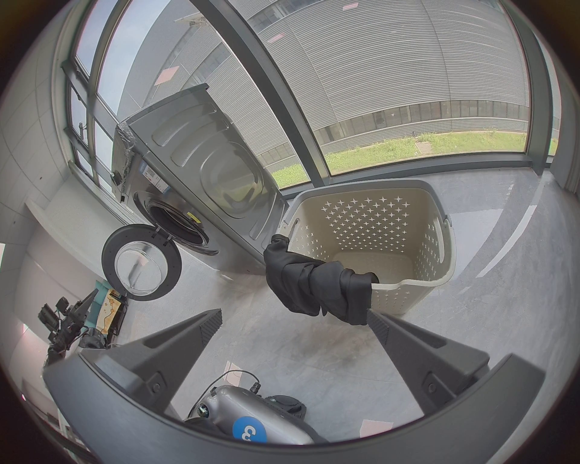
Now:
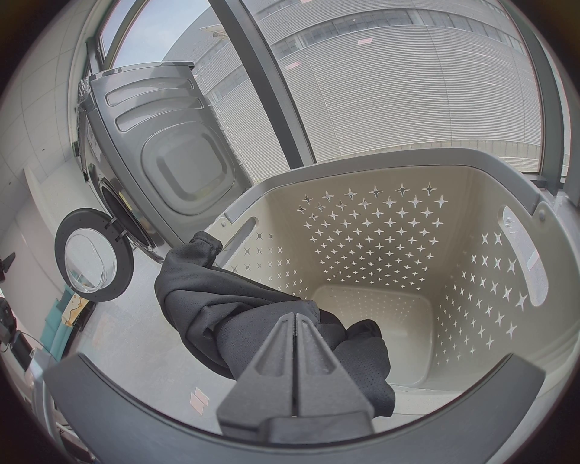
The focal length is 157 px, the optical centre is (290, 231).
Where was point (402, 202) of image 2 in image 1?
[383, 205]
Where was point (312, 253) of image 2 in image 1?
[331, 233]
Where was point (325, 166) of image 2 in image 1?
[338, 187]
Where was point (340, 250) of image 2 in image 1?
[349, 230]
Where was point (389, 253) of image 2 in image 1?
[379, 230]
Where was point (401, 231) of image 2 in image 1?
[384, 219]
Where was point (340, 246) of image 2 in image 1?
[349, 228]
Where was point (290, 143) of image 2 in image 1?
[301, 145]
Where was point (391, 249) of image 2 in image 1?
[380, 229]
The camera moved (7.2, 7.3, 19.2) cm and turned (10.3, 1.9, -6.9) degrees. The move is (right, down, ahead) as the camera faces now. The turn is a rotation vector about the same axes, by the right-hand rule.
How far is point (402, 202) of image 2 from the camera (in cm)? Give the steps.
In image 1: (383, 205)
Lens distortion: too large to triangulate
Depth by eye ≈ 20.7 cm
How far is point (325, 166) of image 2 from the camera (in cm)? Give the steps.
In image 1: (338, 187)
Lens distortion: small
Without the rotation = (338, 187) rotated by (-10.3, -1.9, 6.9) degrees = (334, 222)
Disparity in y = 222 - 166 = 56 px
Pixels from centre = 222 - 231 = -9 px
Depth = (focal length × move down - pixels from centre × move ahead) / disparity = (157 × 7.3 - (-9) × 19.2) / 56 = (1146.1 - (-172.8)) / 56 = 1318.9 / 56 = 23.6 cm
